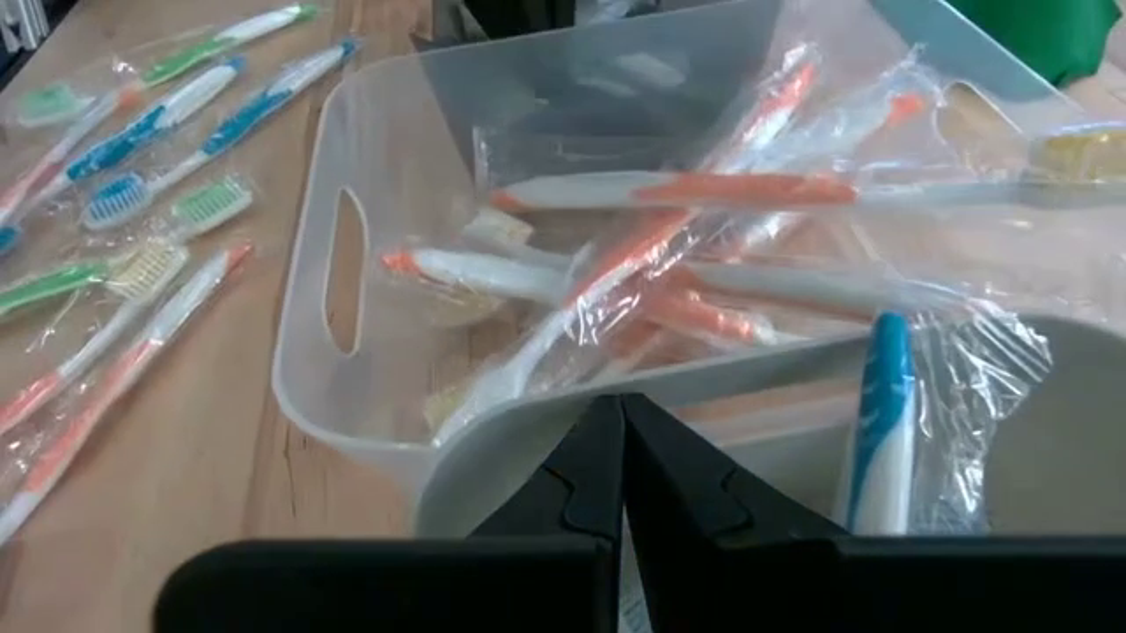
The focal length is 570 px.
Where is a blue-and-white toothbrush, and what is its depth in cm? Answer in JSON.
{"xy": [124, 199], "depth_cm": 27.3}
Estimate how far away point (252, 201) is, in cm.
27.5
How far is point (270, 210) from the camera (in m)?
0.27
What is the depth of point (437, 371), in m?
0.21
